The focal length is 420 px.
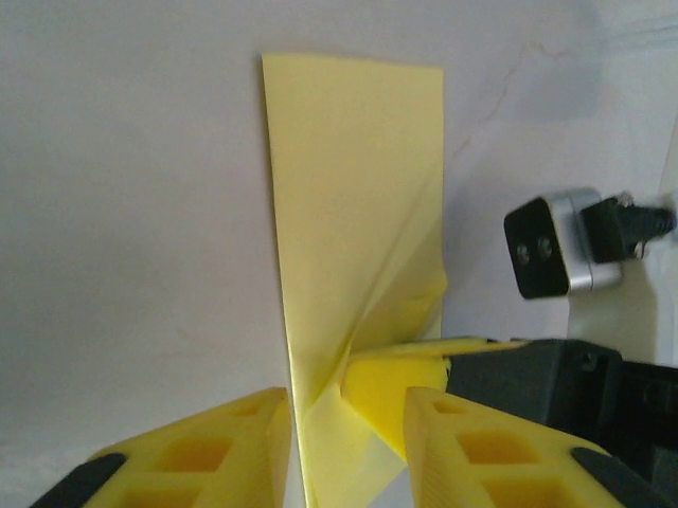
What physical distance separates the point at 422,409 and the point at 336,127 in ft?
0.33

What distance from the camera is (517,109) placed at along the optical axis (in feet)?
0.78

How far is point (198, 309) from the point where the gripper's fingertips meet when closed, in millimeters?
54

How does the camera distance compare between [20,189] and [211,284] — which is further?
[211,284]

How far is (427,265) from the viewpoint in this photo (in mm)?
201

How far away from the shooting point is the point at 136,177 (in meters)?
0.10

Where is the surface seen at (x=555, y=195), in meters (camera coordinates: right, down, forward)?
(0.082, -0.022, 0.158)

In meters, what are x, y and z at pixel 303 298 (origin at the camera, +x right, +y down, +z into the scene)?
(-0.013, 0.016, 0.149)

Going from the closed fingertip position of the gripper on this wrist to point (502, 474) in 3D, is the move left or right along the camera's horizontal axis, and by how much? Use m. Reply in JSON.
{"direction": "right", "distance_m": 0.021}

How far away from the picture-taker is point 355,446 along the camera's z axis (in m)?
0.19

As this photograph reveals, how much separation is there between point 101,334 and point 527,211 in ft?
0.50

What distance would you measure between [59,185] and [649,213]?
0.609 feet

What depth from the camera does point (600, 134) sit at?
1.148ft

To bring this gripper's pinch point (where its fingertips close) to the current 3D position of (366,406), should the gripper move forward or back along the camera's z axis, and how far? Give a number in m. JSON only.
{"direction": "forward", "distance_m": 0.045}

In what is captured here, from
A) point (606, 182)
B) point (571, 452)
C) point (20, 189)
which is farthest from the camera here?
point (606, 182)

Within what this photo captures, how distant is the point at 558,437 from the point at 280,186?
0.329ft

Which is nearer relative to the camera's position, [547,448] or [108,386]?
[547,448]

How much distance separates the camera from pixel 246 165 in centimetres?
12.4

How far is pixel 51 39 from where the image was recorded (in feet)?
0.28

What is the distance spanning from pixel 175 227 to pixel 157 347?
0.03 meters

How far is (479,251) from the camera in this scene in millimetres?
236

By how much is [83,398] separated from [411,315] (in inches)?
5.40

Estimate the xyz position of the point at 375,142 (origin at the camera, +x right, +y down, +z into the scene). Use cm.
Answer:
(1.4, -4.3, 16.1)

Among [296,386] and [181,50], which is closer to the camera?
[181,50]

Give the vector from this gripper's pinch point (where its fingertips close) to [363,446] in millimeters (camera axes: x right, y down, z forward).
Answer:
(10, 54, 97)

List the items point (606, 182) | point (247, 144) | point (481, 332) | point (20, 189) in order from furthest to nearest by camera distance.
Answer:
1. point (606, 182)
2. point (481, 332)
3. point (247, 144)
4. point (20, 189)

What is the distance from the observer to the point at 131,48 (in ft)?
0.32
